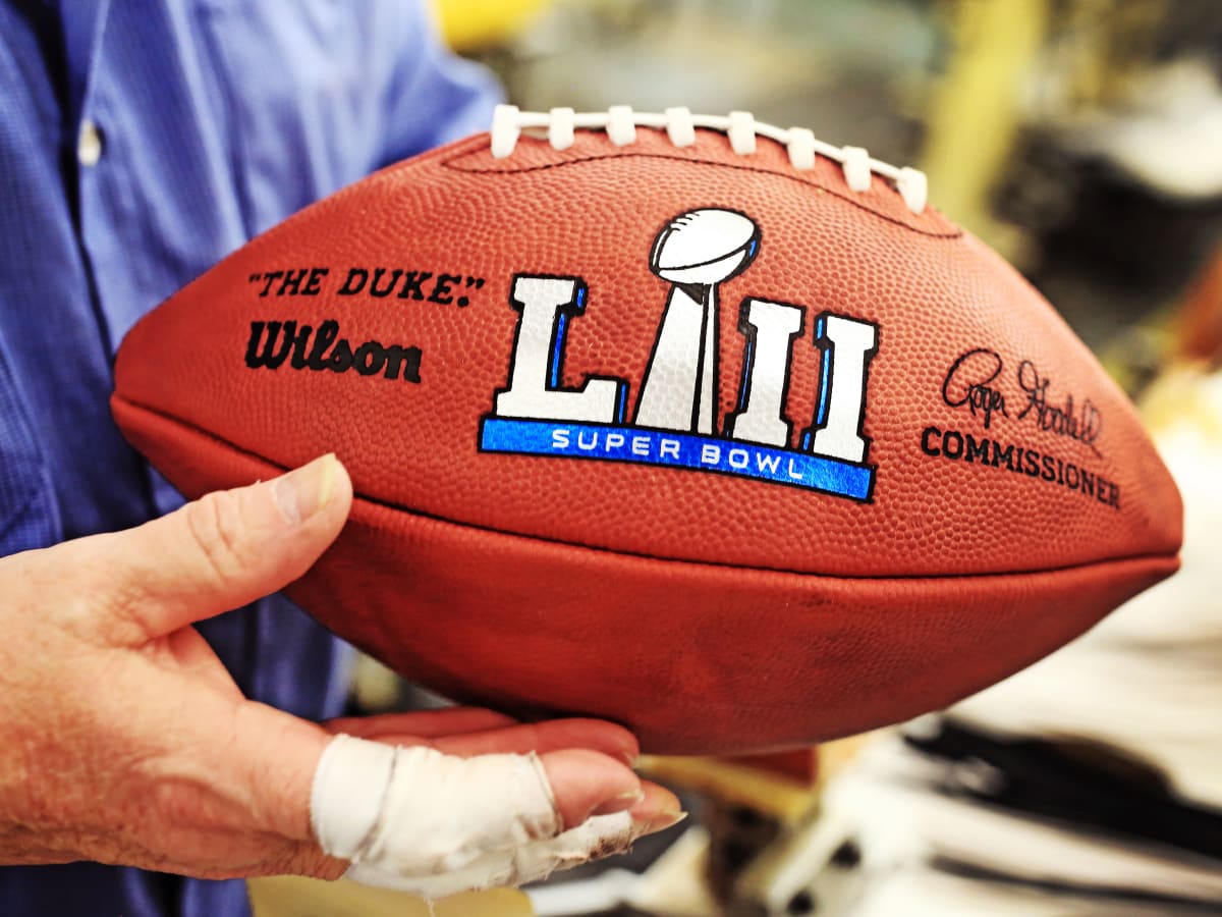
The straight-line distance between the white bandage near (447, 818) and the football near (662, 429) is 4 in.
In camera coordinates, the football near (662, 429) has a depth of 13 in.
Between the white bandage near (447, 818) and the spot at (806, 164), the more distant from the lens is the spot at (806, 164).
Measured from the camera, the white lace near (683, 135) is 15 in away.
